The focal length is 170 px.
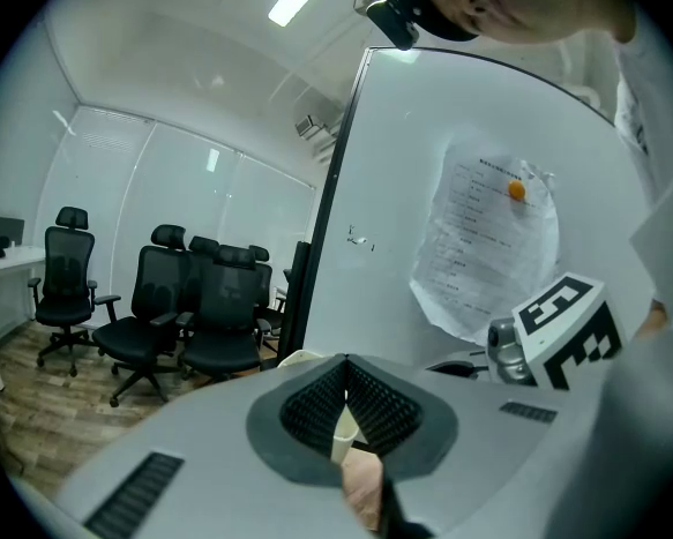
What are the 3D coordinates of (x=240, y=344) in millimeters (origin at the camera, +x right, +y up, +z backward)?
(-683, -534, -1108)

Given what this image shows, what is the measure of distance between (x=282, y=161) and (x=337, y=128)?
2.777ft

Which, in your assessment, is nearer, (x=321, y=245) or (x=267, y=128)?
(x=321, y=245)

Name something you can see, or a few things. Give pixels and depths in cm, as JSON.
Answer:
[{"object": "creased paper sheet", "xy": [480, 249], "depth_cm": 19.3}]

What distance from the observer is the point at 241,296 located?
1310 mm

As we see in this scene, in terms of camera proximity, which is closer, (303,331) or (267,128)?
(303,331)

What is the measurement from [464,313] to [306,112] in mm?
2942

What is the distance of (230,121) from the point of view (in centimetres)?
149.1

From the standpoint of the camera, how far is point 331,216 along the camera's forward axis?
0.850 ft

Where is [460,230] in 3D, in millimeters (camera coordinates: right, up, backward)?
(167, 53, -203)

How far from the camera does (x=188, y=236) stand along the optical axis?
1.498 m

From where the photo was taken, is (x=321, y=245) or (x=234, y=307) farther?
(x=234, y=307)

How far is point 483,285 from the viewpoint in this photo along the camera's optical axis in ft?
0.626

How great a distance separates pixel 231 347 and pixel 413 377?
1309mm

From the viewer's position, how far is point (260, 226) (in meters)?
1.997

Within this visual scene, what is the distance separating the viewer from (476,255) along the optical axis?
19.5cm

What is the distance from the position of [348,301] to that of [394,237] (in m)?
0.112

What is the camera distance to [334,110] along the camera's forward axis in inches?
80.08
